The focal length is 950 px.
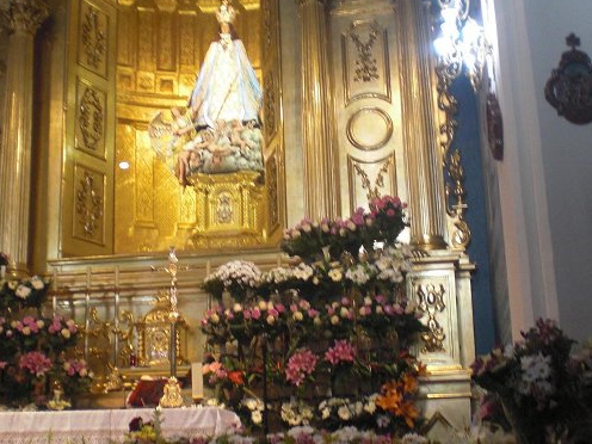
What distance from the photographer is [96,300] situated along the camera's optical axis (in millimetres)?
9292

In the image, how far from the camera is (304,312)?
7.53 metres

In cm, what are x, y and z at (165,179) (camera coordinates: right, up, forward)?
(-151, 49, 1099)

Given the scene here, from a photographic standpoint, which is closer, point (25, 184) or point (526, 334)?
point (526, 334)

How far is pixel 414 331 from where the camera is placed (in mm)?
7722

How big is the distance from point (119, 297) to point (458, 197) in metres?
3.42

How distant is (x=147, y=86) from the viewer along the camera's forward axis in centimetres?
1135

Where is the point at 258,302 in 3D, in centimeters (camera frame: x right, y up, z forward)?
(-31, -65, 775)

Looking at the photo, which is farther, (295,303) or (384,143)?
(384,143)

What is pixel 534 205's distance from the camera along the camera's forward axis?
5845 mm

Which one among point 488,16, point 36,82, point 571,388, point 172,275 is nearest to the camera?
point 571,388

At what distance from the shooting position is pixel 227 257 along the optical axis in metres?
9.34

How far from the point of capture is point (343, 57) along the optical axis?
975 cm

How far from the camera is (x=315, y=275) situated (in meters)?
7.79

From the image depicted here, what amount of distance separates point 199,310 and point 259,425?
204 centimetres

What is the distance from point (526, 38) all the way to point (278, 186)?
4.26m

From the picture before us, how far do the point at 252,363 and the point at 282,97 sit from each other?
3.23 m

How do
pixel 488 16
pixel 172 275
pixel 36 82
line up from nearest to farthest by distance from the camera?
pixel 488 16 → pixel 172 275 → pixel 36 82

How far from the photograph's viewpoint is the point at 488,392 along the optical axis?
3988mm

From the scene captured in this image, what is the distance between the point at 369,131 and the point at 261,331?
9.07 ft

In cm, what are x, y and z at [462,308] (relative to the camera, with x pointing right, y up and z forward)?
(150, -78, 870)

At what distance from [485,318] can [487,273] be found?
418 mm
